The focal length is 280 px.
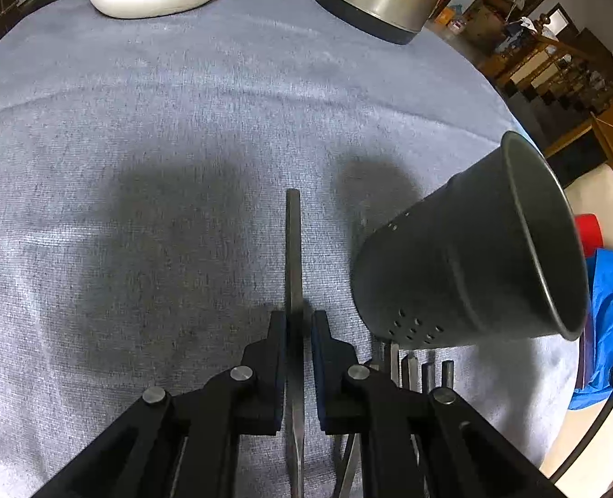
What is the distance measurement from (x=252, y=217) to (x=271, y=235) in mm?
14

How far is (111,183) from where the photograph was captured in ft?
0.38

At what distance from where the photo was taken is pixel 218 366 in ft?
0.36

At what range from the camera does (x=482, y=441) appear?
0.04m

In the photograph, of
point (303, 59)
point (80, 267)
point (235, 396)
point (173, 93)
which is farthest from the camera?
point (303, 59)

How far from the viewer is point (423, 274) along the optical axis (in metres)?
0.10

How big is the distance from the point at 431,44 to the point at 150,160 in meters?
0.48

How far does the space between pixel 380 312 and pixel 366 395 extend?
0.07 metres

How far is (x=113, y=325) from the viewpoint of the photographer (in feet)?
0.32

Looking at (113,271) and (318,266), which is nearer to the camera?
(113,271)

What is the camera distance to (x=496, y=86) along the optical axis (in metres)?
2.02

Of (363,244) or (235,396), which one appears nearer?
(235,396)

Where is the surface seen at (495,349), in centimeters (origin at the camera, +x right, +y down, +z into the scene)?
(15.2, 7.9, 17.6)

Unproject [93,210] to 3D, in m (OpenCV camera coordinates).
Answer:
(-0.105, -0.019, 0.108)

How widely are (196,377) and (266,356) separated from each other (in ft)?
0.16

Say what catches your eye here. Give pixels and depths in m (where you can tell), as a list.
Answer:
- flat steel utensil handle (293, 245): 0.138 m
- dark metal utensil cup (470, 253)

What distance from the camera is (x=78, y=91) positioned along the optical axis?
0.390ft

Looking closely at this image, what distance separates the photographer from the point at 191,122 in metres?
0.14
